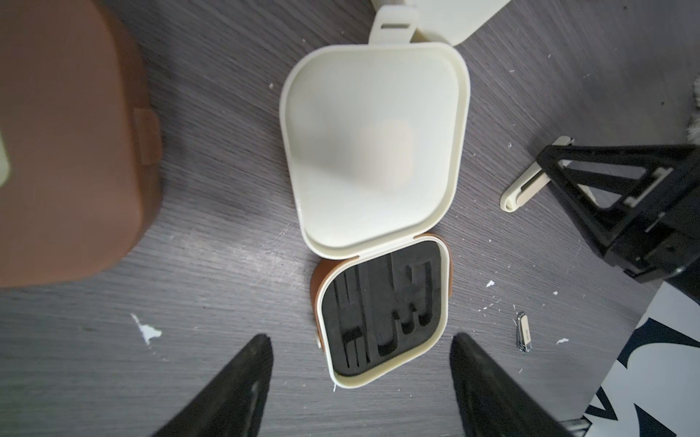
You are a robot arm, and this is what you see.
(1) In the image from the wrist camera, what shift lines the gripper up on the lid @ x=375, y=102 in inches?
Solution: The lateral and vertical move bringing the gripper in line with the lid @ x=375, y=102 is 0.4 inches right and 3.1 inches up.
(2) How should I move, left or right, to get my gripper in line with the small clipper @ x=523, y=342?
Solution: With the gripper as reference, the small clipper @ x=523, y=342 sits to the right.
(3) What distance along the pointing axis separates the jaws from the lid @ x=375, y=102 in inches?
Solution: Looking down the gripper's axis, the fingertips are behind the lid @ x=375, y=102 by 2.7 inches.
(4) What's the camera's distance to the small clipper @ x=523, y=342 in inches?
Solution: The estimated depth of the small clipper @ x=523, y=342 from the camera is 11.9 inches.
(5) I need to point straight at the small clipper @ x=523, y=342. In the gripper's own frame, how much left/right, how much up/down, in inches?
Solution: The in-plane displacement from the gripper axis to the small clipper @ x=523, y=342 amounts to 8.2 inches right and 7.2 inches down.
